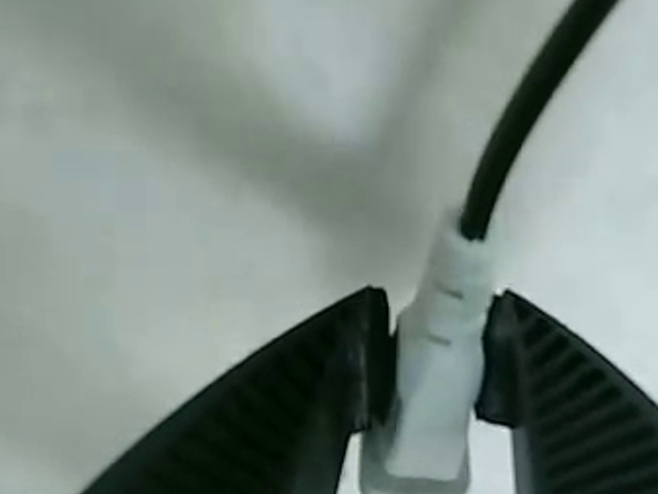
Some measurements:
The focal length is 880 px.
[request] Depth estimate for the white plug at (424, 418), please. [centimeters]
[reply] 12.4 centimeters
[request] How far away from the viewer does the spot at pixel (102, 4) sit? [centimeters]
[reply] 10.9 centimeters
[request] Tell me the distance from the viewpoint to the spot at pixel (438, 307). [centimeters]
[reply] 11.7 centimeters
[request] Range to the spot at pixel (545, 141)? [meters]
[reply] 0.108 meters
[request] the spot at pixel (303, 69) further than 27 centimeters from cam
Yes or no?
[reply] No
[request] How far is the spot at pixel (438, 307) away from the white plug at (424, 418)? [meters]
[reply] 0.018 meters
